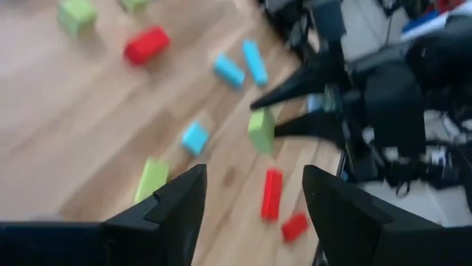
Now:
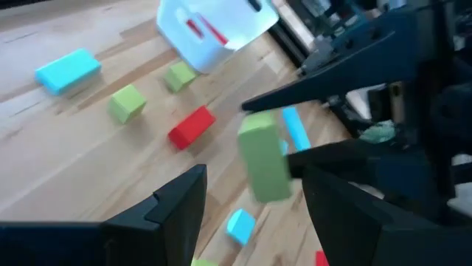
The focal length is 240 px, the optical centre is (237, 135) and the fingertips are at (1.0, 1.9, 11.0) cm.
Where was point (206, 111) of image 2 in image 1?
[162, 31]
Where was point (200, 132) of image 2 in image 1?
[156, 51]
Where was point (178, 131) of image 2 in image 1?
[132, 48]
